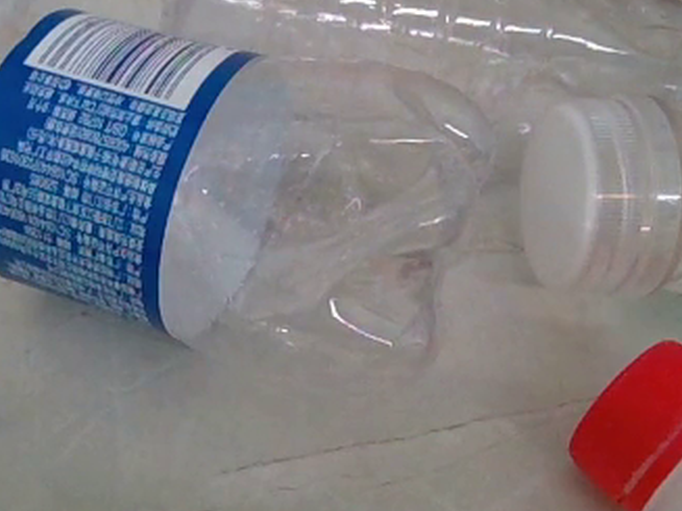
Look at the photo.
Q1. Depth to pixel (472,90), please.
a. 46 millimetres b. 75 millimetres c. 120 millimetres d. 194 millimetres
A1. d.

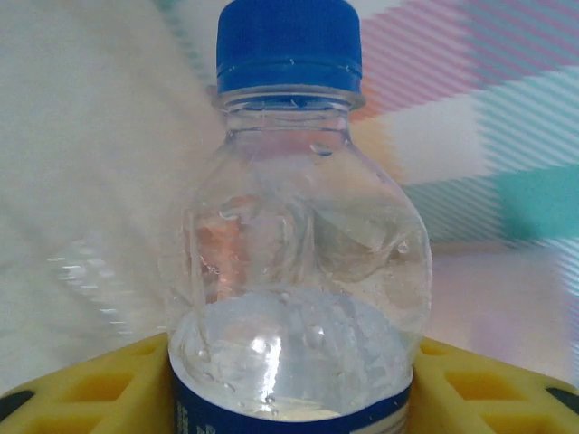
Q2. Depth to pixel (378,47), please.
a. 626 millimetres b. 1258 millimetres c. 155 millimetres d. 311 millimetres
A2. d.

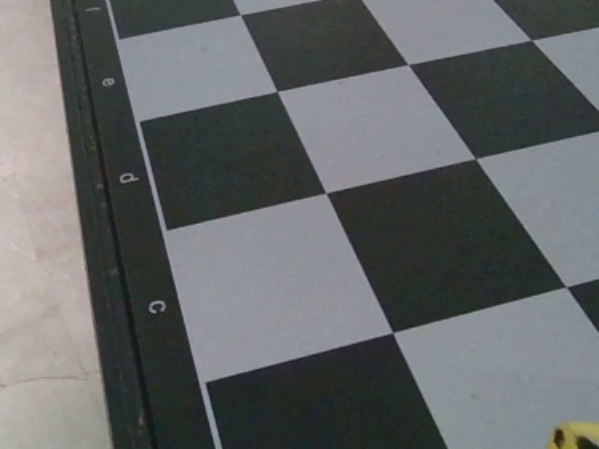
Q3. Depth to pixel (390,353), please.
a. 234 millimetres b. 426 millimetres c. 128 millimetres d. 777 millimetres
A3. c.

